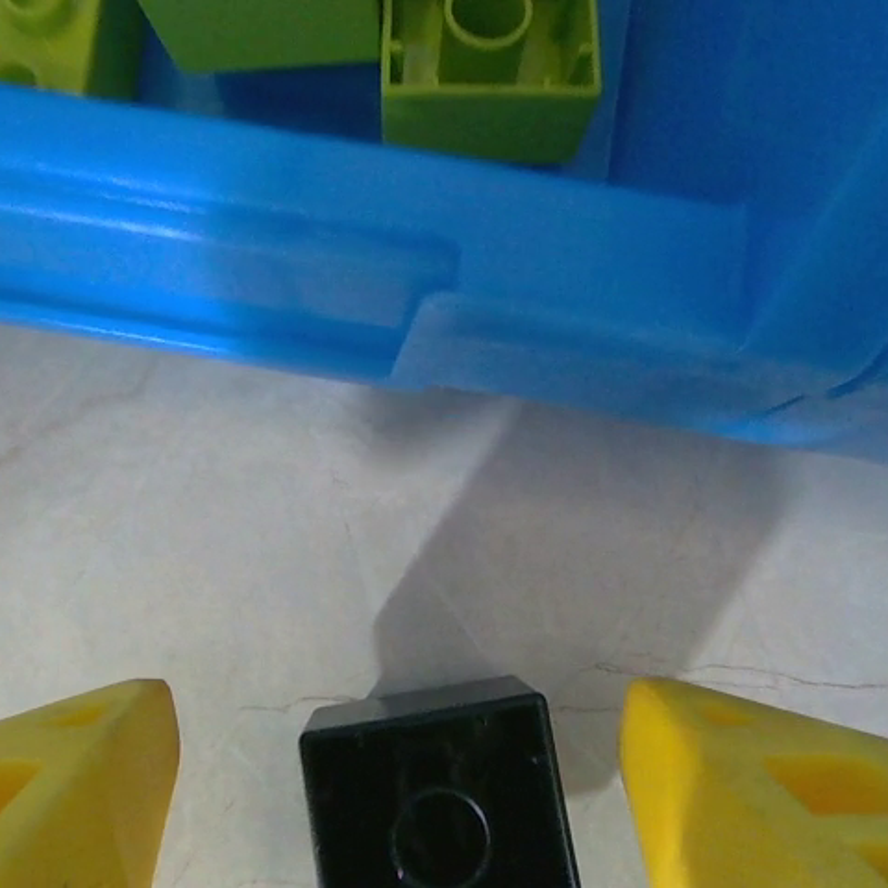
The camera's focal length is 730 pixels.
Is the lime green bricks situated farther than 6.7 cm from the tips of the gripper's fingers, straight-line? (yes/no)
yes
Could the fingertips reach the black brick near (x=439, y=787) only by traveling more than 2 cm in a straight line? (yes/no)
no
